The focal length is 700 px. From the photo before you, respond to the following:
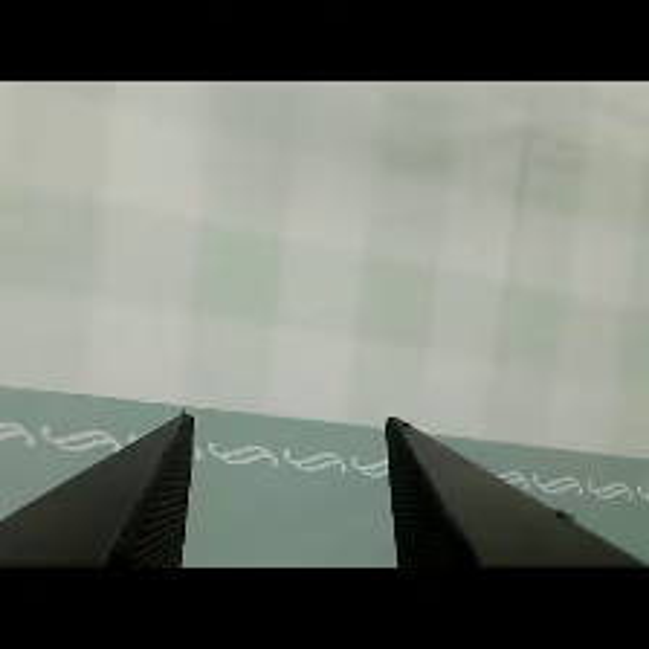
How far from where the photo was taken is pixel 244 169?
0.304 m

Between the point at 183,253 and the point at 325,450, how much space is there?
0.111m

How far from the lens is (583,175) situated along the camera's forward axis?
0.361m

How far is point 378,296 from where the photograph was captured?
329mm

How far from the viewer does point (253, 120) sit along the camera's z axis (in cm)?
30.3

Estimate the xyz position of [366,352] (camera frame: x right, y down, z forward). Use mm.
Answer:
(30, 8, 328)

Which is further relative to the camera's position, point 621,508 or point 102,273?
point 621,508

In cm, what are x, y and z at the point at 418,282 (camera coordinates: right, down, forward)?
(5.6, -2.6, 33.5)

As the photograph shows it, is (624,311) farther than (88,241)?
Yes

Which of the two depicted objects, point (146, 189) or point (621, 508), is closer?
point (146, 189)

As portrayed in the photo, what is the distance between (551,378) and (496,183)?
0.344 ft

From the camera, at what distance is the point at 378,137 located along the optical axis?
1.057ft

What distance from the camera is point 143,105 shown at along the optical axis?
28.9 centimetres

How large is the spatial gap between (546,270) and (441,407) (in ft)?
0.295

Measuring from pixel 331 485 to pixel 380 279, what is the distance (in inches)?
3.92

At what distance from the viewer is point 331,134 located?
1.032 feet

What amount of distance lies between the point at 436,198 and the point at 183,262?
0.125 metres

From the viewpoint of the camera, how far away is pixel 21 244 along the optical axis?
278 millimetres

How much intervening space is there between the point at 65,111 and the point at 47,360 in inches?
3.97

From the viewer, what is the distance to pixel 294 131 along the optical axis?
0.309m

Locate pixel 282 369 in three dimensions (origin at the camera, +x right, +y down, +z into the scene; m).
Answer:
(-0.009, 0.015, 0.316)
